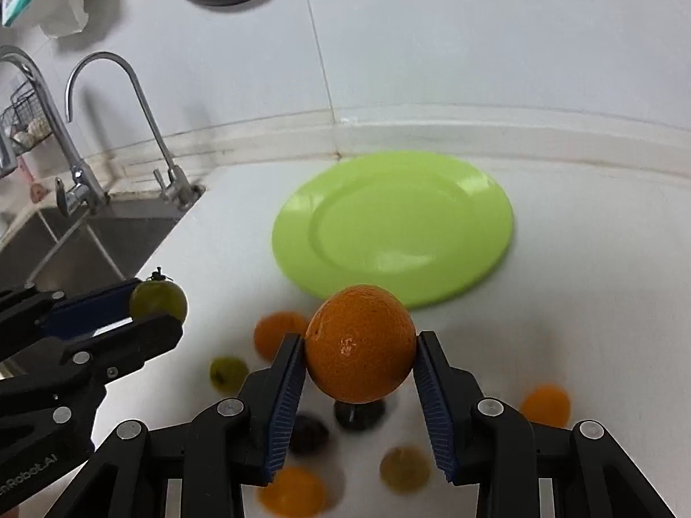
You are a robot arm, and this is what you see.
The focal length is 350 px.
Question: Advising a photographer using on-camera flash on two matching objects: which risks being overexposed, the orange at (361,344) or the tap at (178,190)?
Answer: the orange

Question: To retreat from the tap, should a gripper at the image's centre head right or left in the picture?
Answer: right

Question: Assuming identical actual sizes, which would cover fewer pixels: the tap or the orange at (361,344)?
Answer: the tap

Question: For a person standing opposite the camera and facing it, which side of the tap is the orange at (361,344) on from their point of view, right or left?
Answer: left

